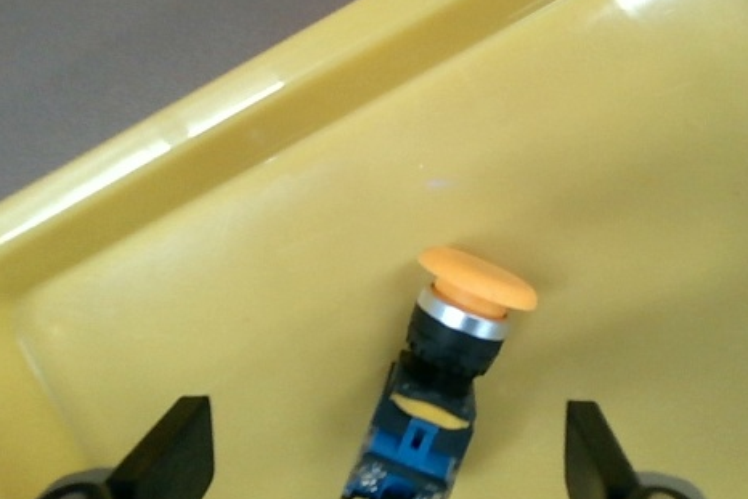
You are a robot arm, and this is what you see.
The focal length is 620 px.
(1) How far does the yellow-capped button near column 443, row 389 sit to either side of the jaws?
Solution: Compared with the fingertips, the yellow-capped button near column 443, row 389 sits off to the side by 1.3 cm to the right.
(2) In the direction the gripper is pointing, how far off is the yellow-capped button near column 443, row 389?
Solution: The axial distance from the jaws to the yellow-capped button near column 443, row 389 is 1.5 cm.
(3) Relative to the claw's center line in the wrist camera, how far up or down is the yellow-capped button near column 443, row 389?
Solution: To bring the jaws onto the yellow-capped button near column 443, row 389 vertically in the wrist view, the gripper should travel 0.1 cm up.
